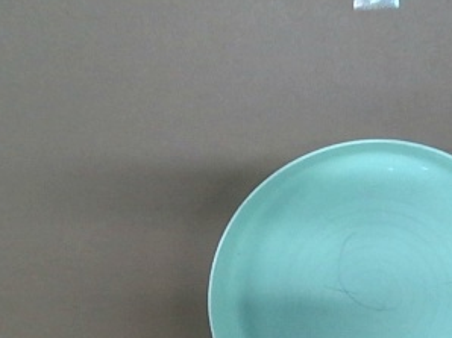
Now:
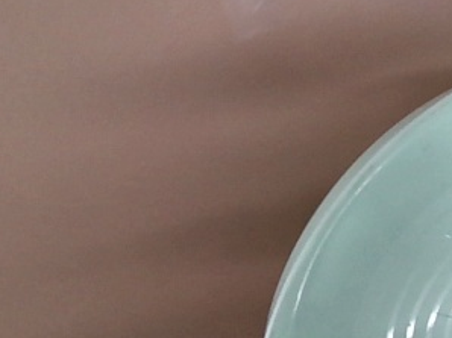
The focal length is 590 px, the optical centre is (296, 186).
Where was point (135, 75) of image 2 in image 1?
[241, 15]
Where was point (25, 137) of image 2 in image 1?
[115, 41]
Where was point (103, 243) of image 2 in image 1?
[149, 166]
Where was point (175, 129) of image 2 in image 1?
[259, 75]
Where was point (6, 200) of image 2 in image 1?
[72, 97]
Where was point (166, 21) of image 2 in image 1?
out of view
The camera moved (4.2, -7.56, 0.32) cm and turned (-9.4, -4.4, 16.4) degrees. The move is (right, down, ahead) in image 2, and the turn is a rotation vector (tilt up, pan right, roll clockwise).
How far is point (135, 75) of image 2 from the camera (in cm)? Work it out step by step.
Same point in image 1: (241, 15)
Lens distortion: small
Without the rotation = (241, 15) rotated by (9.4, 4.4, -16.4) degrees = (221, -75)
Shift in y = -75 - 75 = -150 px
Pixels from centre = -75 - 186 = -261 px
Depth = (focal length · move down - pixels from centre · move ahead) / shift = (590 · (-7.56) - (-261) · 0.32) / (-150) = (-4460.4 - (-83.52)) / (-150) = -4376.88 / (-150) = 29.2 cm
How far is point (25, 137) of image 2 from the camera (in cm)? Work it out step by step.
Same point in image 1: (115, 41)
Lens distortion: small
Without the rotation = (115, 41) rotated by (9.4, 4.4, -16.4) degrees = (108, -7)
Shift in y = -7 - 137 = -144 px
Pixels from centre = -7 - 186 = -193 px
Depth = (focal length · move down - pixels from centre · move ahead) / shift = (590 · (-7.56) - (-193) · 0.32) / (-144) = (-4460.4 - (-61.76)) / (-144) = -4398.64 / (-144) = 30.5 cm
